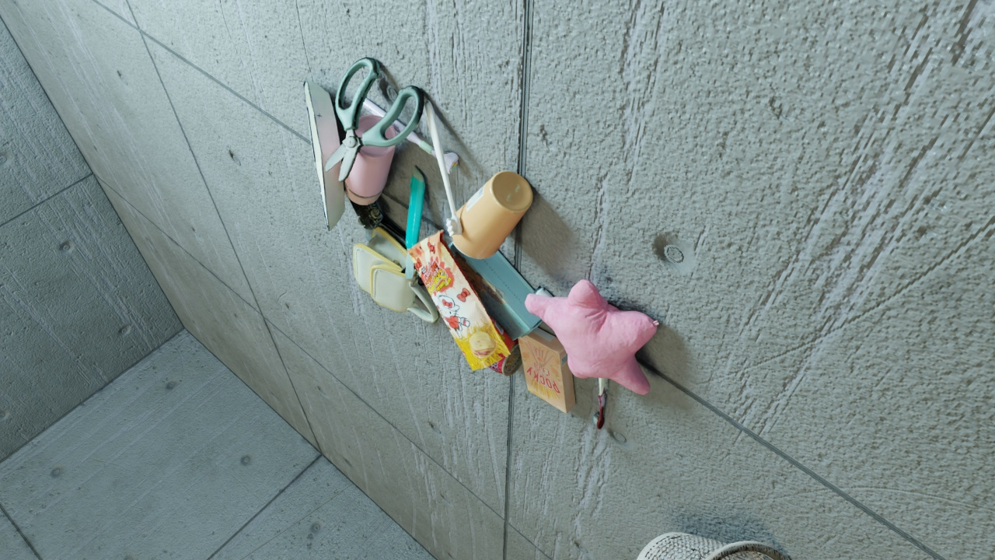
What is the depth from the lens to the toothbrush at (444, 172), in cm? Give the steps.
Opposite edges: (425, 101), (456, 235)
Real size across the view ≈ 17.9 cm
Size in the image = sqrt((456 - 425)^2 + (235 - 101)^2) = 138 px
Focal length ≈ 710 px
Distance from the camera = focal length * real size / size in the image = 710 * 17.9 / 138 = 92.1 cm
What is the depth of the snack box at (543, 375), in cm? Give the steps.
Opposite edges: (538, 327), (562, 412)
Real size across the view ≈ 14.0 cm
Size in the image = sqrt((562 - 538)^2 + (412 - 327)^2) = 88 px
Distance from the camera = focal length * real size / size in the image = 710 * 14.0 / 88 = 113.0 cm
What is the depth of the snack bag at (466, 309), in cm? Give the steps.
Opposite edges: (423, 239), (497, 363)
Real size across the view ≈ 21.3 cm
Size in the image = sqrt((497 - 423)^2 + (363 - 239)^2) = 144 px
Distance from the camera = focal length * real size / size in the image = 710 * 21.3 / 144 = 105.0 cm
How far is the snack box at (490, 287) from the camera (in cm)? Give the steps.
Opposite edges: (450, 245), (521, 336)
Real size across the view ≈ 17.1 cm
Size in the image = sqrt((521 - 450)^2 + (336 - 245)^2) = 115 px
Distance from the camera = focal length * real size / size in the image = 710 * 17.1 / 115 = 105.6 cm
